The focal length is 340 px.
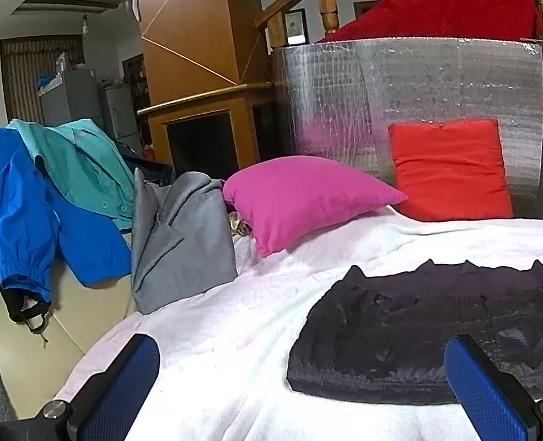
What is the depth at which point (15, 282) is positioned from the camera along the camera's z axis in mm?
475

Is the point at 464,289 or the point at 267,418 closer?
the point at 267,418

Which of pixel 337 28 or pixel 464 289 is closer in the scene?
pixel 464 289

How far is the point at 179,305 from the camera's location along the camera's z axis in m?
0.743

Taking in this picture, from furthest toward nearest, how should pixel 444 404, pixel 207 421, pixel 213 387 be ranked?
pixel 213 387, pixel 207 421, pixel 444 404

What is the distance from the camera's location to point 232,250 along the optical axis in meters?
0.869

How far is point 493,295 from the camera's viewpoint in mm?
469

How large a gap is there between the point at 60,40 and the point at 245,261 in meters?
4.846

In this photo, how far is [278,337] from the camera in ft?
1.870

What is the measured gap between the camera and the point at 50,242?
0.556 m

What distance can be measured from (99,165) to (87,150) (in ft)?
0.189

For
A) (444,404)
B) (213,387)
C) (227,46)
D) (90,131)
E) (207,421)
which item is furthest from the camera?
(227,46)

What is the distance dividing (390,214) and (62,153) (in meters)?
0.907

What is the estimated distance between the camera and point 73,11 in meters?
3.445

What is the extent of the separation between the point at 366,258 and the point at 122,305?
597mm

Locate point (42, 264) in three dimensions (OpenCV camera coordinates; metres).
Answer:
(-0.433, 0.074, 0.526)

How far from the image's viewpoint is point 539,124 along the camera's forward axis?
35.80 inches

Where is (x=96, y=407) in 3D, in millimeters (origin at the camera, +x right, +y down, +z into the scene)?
(-48, 49, 72)

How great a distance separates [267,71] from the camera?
1.274 meters

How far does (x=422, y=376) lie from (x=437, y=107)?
3.358 feet

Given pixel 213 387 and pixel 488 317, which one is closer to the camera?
pixel 488 317

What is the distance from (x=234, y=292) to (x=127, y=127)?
4.559 meters

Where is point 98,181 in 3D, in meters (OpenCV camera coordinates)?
(-0.460, -0.108, 0.808)
